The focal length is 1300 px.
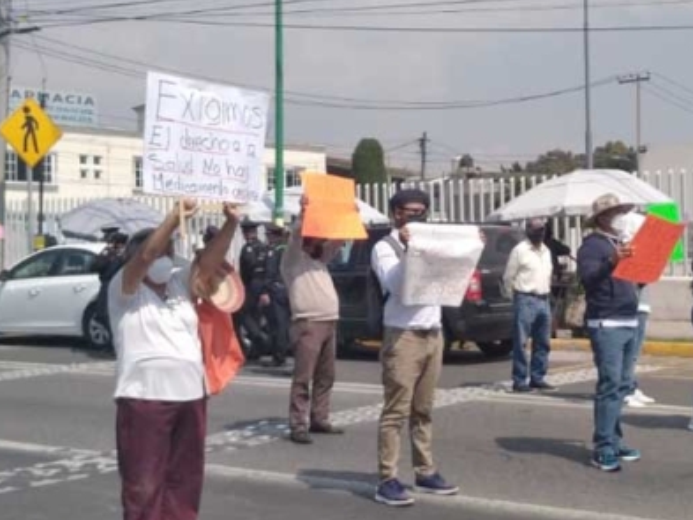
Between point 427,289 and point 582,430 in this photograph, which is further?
point 582,430

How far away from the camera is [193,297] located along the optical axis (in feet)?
20.4

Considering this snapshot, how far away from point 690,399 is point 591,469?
3712 mm

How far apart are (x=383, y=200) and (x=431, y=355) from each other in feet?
52.6

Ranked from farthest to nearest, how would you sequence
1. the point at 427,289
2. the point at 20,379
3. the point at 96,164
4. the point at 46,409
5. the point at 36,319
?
the point at 96,164 > the point at 36,319 > the point at 20,379 > the point at 46,409 > the point at 427,289

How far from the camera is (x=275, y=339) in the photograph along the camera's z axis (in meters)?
15.8

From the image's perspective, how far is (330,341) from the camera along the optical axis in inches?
421

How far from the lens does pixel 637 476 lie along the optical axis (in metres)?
8.63

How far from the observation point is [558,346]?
1769cm

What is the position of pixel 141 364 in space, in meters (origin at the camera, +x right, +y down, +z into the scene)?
(-0.94, 0.48, 5.99)

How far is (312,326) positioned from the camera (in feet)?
34.5

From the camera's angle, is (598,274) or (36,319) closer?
(598,274)

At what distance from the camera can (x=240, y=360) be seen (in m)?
6.53

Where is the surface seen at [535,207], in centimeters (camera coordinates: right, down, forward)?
(280, -78, 1930)

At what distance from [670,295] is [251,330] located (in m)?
7.39

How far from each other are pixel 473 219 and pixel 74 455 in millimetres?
13311

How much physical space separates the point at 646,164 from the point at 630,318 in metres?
39.7

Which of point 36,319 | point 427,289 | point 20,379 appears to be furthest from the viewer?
point 36,319

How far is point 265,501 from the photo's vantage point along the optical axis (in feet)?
26.7

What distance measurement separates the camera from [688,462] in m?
9.04

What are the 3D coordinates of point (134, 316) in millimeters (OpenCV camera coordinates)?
(-981, 262, 6045)

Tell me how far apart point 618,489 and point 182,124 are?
3.68 m
